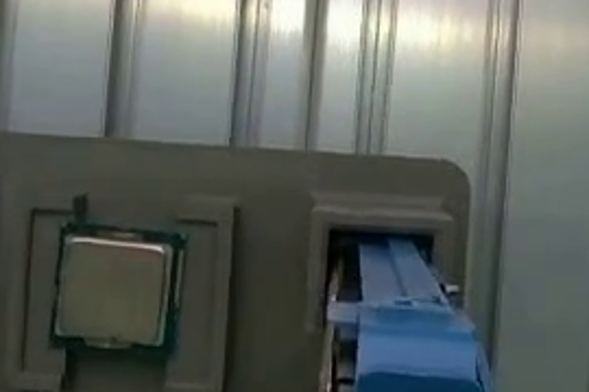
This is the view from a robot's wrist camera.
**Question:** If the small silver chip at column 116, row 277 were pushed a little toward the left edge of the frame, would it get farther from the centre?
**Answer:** yes

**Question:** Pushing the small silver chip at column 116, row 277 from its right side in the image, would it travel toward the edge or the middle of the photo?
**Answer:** the edge

